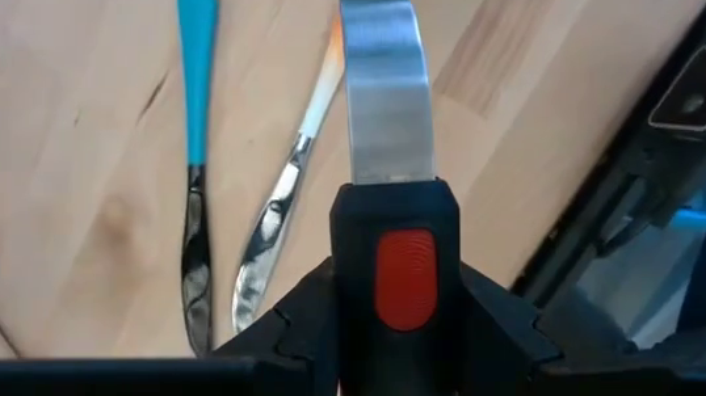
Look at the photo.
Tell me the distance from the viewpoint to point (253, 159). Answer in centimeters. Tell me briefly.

Point (253, 159) has a depth from the camera of 24.9 cm.

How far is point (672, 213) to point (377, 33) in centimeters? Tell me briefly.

From point (672, 213) to point (377, 33) it is 19.1 cm.

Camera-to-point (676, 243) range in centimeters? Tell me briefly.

The camera is separated from point (676, 243) by 22.7 cm.

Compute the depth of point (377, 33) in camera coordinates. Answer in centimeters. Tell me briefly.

The distance between the lens and point (377, 33) is 8.5 cm.

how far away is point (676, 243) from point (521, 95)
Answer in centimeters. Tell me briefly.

As the crow flies, point (521, 95) to point (676, 243) is 11.5 cm.

